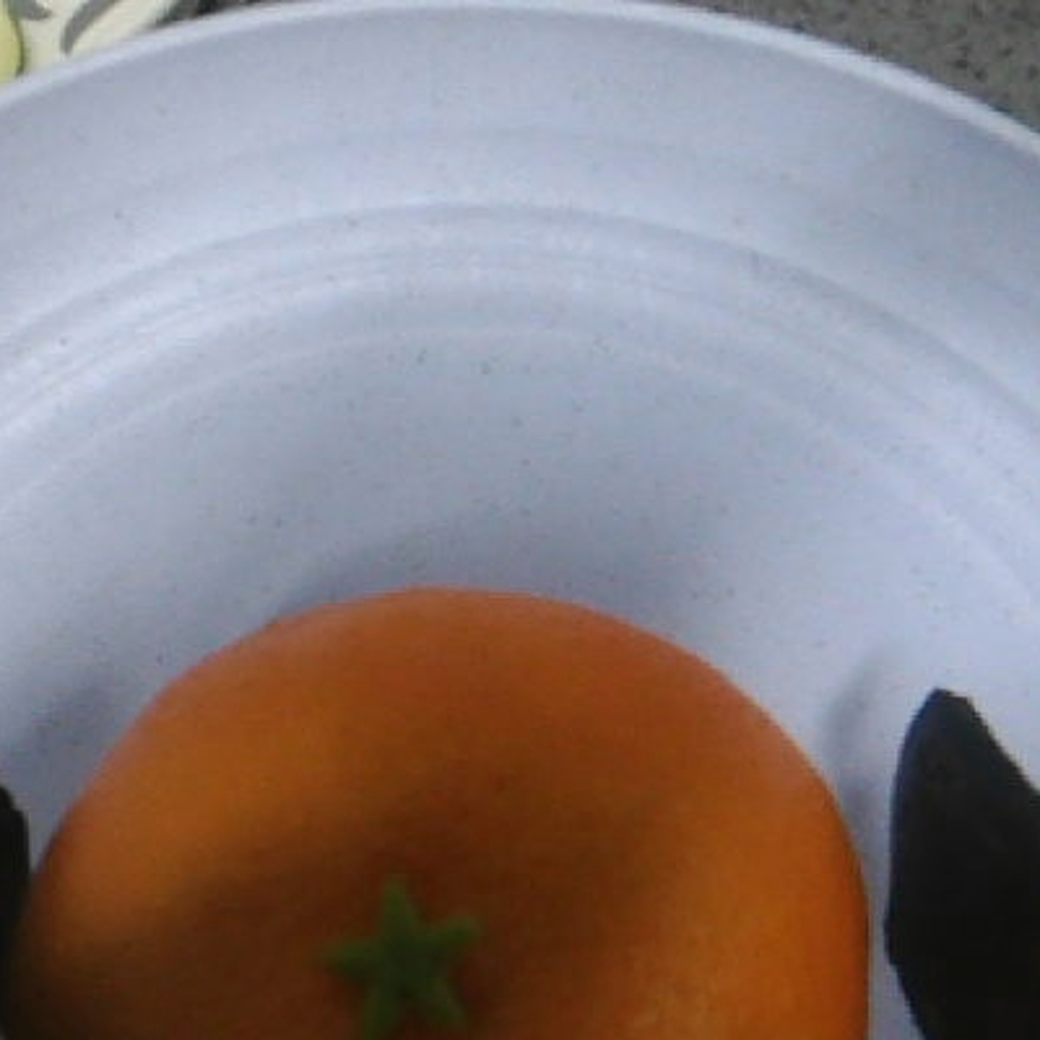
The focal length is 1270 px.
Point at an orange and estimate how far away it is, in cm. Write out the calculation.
Pixel: (508, 781)
Edges: (27, 917), (864, 917)
Size in pixels = 864 - 27 = 837 px
Actual size ≈ 6.1 cm
Distance = focal length · actual size / size in pixels = 1270 · 6.1 / 837 = 9.3 cm
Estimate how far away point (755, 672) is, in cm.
15.6
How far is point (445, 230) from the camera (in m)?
0.162
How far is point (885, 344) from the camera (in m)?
0.157
